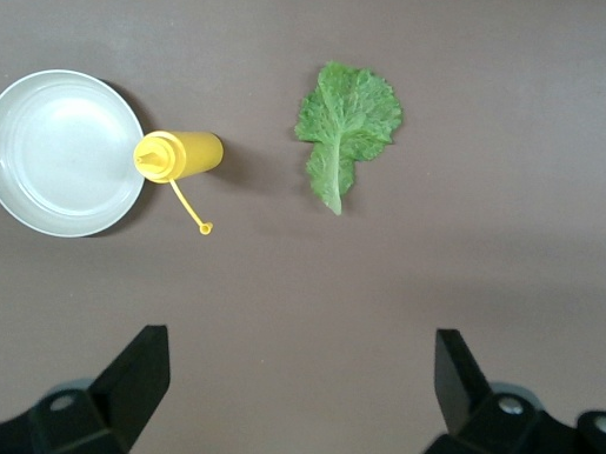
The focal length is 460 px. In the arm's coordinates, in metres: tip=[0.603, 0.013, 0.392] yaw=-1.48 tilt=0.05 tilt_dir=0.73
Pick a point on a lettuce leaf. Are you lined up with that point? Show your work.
Lettuce leaf: at (347, 128)
Going straight down, the gripper lands at: (333, 202)
Gap right in the picture ≈ 0.017 m
Gap up in the picture ≈ 0.084 m
Picture right, in the arm's axes = (cos(yaw), sin(yaw)) = (cos(-1.48), sin(-1.48)) = (0.091, -0.996)
Picture up, in the arm's axes = (-sin(yaw), cos(yaw)) = (0.996, 0.091)
Move = gap right × picture right + gap up × picture up = 0.017 × (0.091, -0.996) + 0.084 × (0.996, 0.091) = (0.085, -0.009) m
New position = tip + move = (0.603, 0.013) + (0.085, -0.009) = (0.688, 0.004) m
Length of the move = √(0.085² + (-0.009)²) = 0.085 m
Lined up (within 0.02 m)? 0.085 ≥ 0.02, so no
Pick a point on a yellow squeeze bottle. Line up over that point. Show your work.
Yellow squeeze bottle: at (181, 155)
Going straight down, the gripper lands at: (333, 202)
Gap right in the picture ≈ -0.137 m
Gap up in the picture ≈ 0.058 m
Picture right, in the arm's axes = (cos(yaw), sin(yaw)) = (cos(-1.48), sin(-1.48)) = (0.091, -0.996)
Picture up, in the arm's axes = (-sin(yaw), cos(yaw)) = (0.996, 0.091)
Move = gap right × picture right + gap up × picture up = -0.137 × (0.091, -0.996) + 0.058 × (0.996, 0.091) = (0.045, 0.142) m
New position = tip + move = (0.603, 0.013) + (0.045, 0.142) = (0.648, 0.155) m
Length of the move = √(0.045² + 0.142²) = 0.149 m
Lined up already (within 0.02 m)? 0.149 ≥ 0.02, so no
